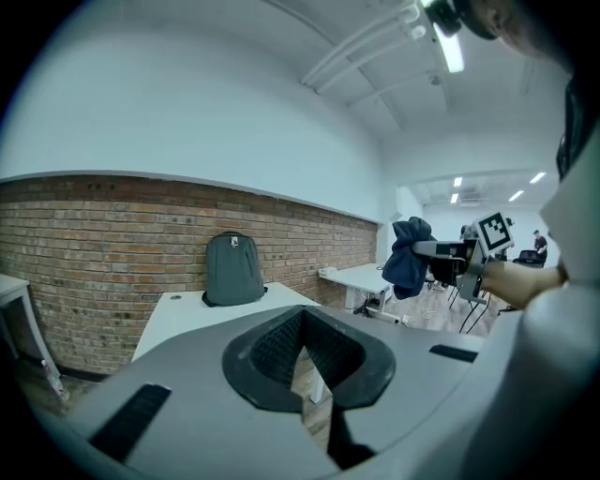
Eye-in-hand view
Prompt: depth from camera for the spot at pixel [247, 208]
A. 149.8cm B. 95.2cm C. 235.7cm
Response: B. 95.2cm

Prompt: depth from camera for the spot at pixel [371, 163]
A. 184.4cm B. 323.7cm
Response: A. 184.4cm

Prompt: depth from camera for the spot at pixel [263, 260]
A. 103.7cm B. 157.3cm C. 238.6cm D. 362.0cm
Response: A. 103.7cm

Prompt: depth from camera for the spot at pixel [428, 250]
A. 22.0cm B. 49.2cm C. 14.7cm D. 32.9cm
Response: A. 22.0cm

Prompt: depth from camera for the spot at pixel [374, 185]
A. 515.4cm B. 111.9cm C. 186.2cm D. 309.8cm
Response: C. 186.2cm

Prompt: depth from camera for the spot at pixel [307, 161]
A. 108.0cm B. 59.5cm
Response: A. 108.0cm

